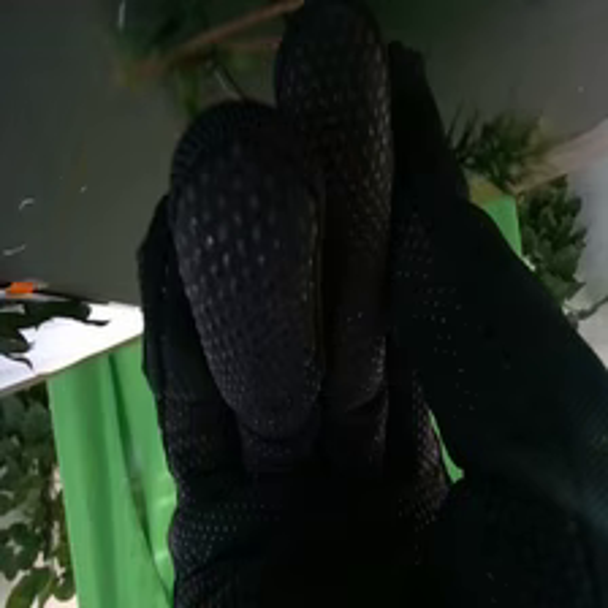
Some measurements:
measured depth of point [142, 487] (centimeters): 123.4
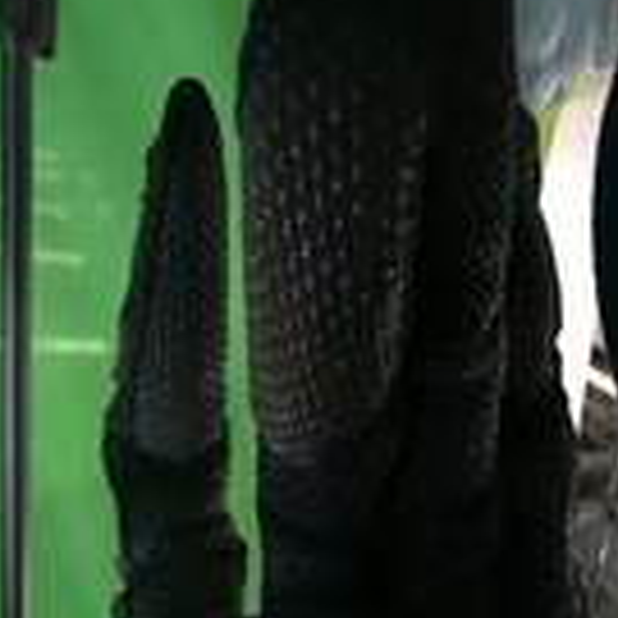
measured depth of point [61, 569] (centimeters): 127.0
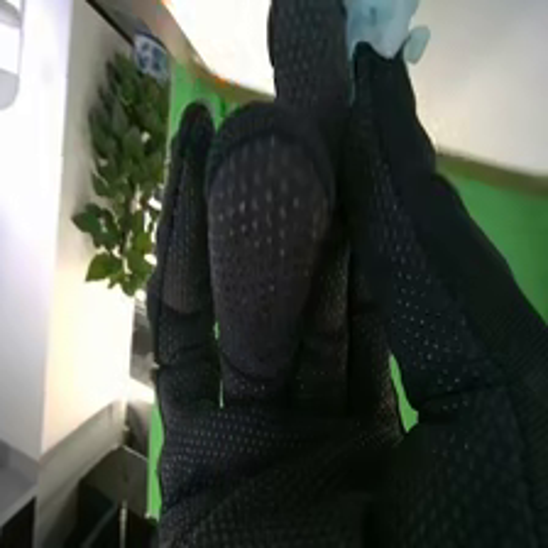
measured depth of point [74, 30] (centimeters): 220.1
